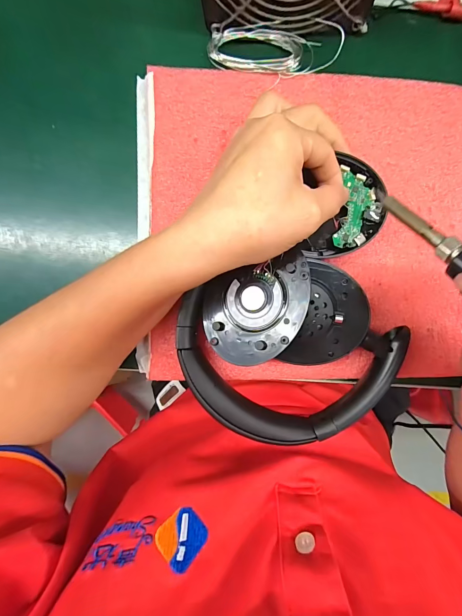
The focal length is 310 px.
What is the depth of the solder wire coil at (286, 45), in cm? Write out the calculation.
Edges: (206, 53), (344, 45)
True span ~ 10.2 cm
Span in the image = sqrt((344 - 206)**2 + (53 - 45)**2) = 138 px
Distance = focal length * true span / span in the image = 310 * 10.2 / 138 = 22.9 cm
